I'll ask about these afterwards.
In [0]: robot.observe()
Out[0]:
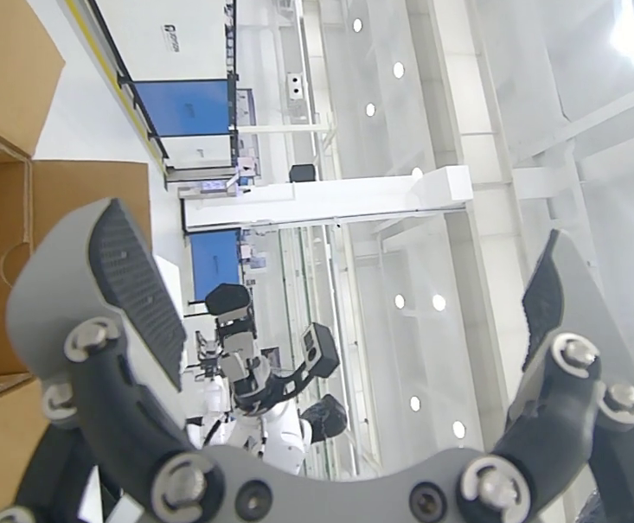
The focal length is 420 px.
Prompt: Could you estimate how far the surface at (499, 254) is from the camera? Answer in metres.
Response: Its depth is about 5.1m.

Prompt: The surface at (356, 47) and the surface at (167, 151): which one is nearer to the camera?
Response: That's the surface at (167, 151).

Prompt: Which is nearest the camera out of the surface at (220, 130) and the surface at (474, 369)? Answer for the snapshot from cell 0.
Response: Going with the surface at (220, 130).

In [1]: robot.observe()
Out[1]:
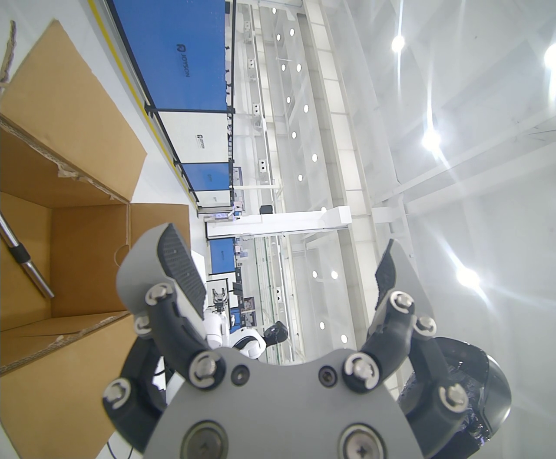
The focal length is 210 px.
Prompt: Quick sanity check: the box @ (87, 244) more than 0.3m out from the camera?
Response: Yes.

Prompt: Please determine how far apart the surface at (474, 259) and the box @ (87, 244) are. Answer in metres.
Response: Estimated: 4.8m.

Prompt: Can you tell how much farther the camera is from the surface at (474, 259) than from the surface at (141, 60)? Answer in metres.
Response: The surface at (474, 259) is farther by 1.5m.

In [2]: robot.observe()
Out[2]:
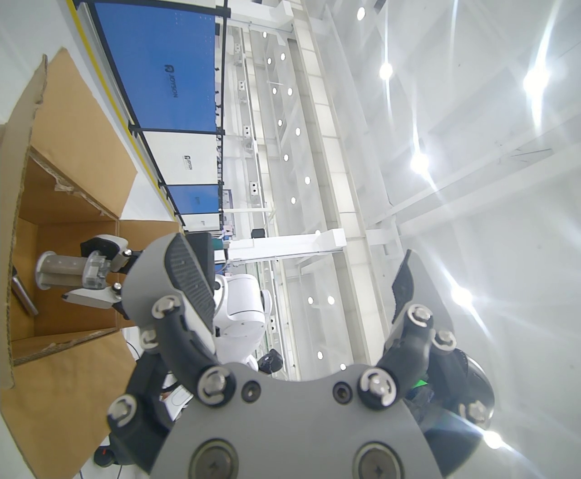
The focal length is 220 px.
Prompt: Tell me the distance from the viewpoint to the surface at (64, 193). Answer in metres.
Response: Around 0.3m.

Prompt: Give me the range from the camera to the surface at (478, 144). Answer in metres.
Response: The camera is 3.4m from the surface at (478, 144).

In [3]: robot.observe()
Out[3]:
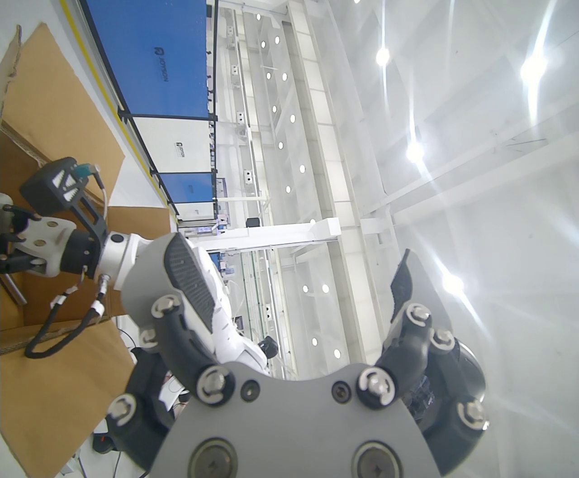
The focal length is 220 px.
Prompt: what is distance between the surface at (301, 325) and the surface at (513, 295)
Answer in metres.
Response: ~5.5m

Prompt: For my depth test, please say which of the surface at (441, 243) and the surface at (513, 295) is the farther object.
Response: The surface at (441, 243).

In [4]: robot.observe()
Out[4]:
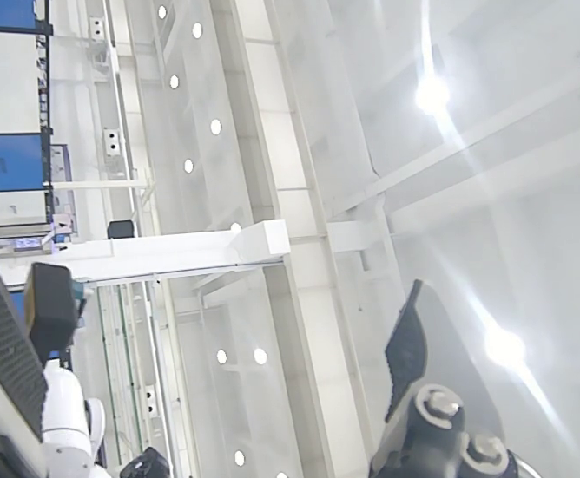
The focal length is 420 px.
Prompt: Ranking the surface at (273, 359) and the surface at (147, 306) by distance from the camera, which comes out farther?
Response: My answer is the surface at (147, 306).

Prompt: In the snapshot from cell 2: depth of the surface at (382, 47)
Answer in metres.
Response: About 4.7m from the camera.

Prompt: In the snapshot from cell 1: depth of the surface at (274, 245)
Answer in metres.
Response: About 7.6m from the camera.

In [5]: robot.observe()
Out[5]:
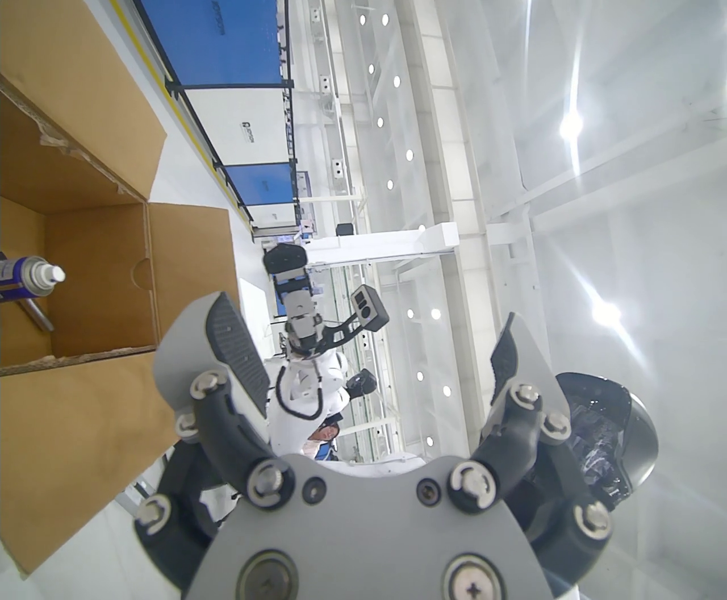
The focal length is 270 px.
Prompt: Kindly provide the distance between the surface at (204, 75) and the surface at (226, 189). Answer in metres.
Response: It's about 1.8m.

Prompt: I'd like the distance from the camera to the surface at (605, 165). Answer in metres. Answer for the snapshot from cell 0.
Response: The camera is 4.0m from the surface at (605, 165).

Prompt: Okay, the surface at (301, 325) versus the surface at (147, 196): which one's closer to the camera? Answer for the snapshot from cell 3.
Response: The surface at (147, 196) sits closer.

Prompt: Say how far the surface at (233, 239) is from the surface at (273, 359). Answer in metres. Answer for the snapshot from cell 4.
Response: Straight line: 1.9m.

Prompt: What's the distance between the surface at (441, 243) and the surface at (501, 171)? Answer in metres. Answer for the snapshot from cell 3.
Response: ~1.5m

